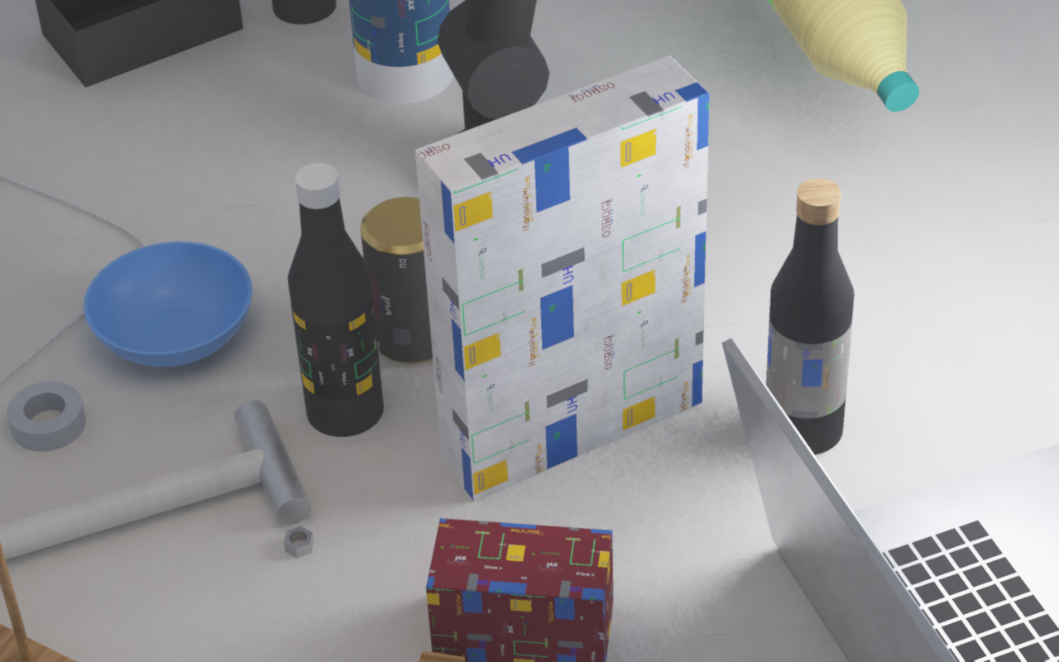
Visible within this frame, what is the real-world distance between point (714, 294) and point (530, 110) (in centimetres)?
35.6

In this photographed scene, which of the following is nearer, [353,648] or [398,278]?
[353,648]

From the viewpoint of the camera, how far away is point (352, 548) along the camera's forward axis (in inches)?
66.88

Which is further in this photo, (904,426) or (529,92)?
(529,92)

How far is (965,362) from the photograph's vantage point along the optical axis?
1818 millimetres

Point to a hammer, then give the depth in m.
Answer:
(176, 491), 1.716 m

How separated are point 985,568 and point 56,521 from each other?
666 millimetres

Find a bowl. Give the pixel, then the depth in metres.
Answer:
(169, 303), 1.893 metres

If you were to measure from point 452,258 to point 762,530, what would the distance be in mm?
319

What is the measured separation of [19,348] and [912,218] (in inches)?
29.00

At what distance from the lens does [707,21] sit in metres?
2.159

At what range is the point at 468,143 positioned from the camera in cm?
156.1

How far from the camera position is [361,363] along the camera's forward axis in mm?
1738

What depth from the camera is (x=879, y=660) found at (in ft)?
4.924

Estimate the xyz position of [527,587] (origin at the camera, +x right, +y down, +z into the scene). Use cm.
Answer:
(-0.1, 17.1, 156.4)

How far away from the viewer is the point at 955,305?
1.866 meters

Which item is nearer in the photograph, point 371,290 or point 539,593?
point 539,593

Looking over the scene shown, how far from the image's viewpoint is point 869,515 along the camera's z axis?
168.9 cm

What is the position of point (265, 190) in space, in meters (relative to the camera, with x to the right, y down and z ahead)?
(-0.226, -0.120, 2.001)
